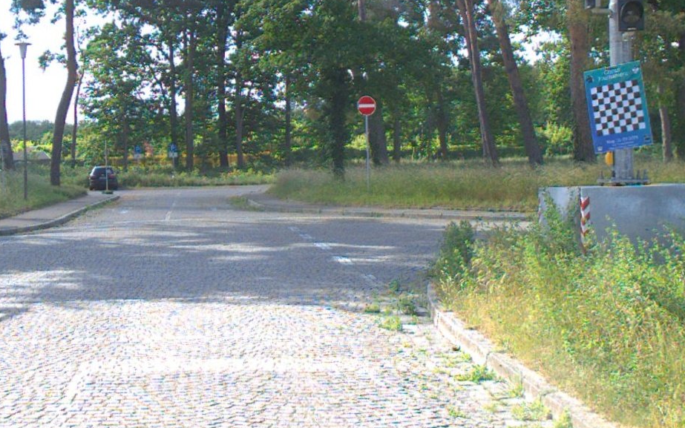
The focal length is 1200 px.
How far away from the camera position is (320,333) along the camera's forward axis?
35.5ft

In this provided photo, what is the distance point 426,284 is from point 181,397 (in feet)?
23.9

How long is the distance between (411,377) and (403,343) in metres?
1.80

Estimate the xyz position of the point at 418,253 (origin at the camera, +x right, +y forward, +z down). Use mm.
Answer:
(1194, 19350, 597)

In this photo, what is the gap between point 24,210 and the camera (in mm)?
37684

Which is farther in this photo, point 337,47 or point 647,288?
point 337,47

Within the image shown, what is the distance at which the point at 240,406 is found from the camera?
7616 millimetres

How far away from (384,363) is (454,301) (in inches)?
88.6

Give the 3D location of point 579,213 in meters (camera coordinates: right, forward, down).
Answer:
(2.39, 12.46, -0.01)

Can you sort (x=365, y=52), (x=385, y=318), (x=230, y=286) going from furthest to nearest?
(x=365, y=52) → (x=230, y=286) → (x=385, y=318)

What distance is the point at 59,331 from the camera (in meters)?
10.9

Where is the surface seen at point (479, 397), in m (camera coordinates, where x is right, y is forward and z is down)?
(0.92, 8.30, 1.18)

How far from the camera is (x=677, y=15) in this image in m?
42.6

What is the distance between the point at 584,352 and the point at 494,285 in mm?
2121

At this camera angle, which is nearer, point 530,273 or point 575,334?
point 575,334

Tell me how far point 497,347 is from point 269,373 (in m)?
1.83

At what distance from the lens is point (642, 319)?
823cm

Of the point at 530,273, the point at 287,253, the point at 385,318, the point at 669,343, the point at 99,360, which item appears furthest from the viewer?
the point at 287,253

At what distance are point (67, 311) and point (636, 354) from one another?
647 cm

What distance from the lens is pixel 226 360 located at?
9.29m

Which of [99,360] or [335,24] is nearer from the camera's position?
[99,360]

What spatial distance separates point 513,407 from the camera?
795cm

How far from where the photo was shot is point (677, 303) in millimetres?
8872
